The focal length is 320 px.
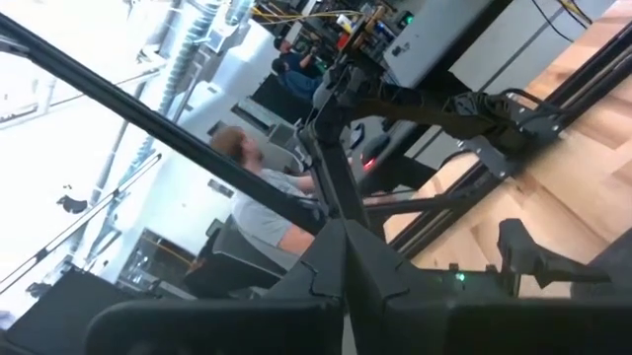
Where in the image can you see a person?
[259,219]

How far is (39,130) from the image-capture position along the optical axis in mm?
3014

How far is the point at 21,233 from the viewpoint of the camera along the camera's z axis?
320.0 centimetres

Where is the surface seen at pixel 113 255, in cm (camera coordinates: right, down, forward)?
(-283.6, 108.0, 450.6)

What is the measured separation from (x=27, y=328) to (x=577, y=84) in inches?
96.92

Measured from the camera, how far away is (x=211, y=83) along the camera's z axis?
4.917m

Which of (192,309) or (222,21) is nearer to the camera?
(192,309)

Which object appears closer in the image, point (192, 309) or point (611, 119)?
point (192, 309)

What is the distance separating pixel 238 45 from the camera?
4.745 meters

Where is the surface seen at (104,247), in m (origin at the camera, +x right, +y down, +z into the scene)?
(-2.963, 0.954, 4.506)

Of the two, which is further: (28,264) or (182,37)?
(182,37)

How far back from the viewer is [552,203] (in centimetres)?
47.7

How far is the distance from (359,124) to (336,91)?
3.195ft

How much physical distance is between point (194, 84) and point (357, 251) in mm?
5394

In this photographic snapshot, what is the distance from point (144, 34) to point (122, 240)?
2.830m

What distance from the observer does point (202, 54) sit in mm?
4785

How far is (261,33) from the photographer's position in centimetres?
467.5

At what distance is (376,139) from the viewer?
1.034m
